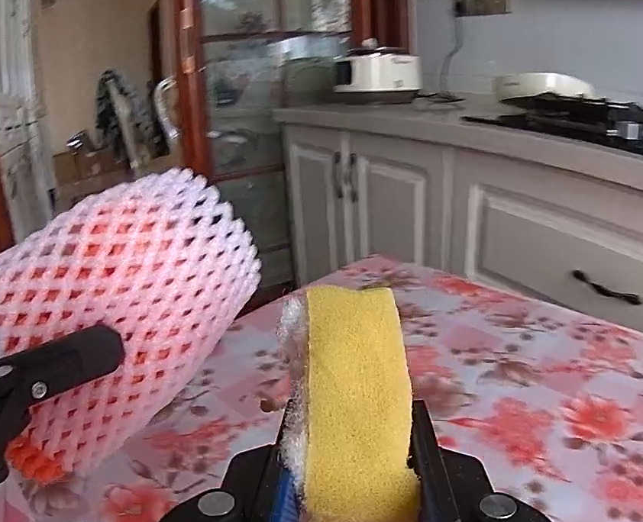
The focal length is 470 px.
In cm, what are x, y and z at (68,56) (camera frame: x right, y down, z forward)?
(-302.4, -248.1, 465.1)

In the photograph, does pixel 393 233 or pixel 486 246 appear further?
pixel 393 233

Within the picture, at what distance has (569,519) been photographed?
0.888 feet

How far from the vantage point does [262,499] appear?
0.08m

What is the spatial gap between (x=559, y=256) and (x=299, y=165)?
3.061 ft

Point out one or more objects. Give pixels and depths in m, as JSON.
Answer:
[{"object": "yellow sponge", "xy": [357, 407], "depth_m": 0.100}]

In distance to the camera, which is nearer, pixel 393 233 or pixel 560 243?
pixel 560 243

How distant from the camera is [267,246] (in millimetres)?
1818

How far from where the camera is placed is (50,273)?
5.81 inches

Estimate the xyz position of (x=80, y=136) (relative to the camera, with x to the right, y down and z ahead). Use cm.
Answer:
(-295.0, -156.7, 510.3)

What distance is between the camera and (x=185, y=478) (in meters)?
0.35

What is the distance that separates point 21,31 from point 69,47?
8.906 feet

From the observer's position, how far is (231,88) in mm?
1547

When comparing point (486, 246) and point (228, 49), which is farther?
point (228, 49)

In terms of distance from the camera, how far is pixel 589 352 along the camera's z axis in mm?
466

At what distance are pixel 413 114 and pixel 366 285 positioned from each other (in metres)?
0.51

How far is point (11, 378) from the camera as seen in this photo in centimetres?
11.4

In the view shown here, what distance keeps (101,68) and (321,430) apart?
6.04 m
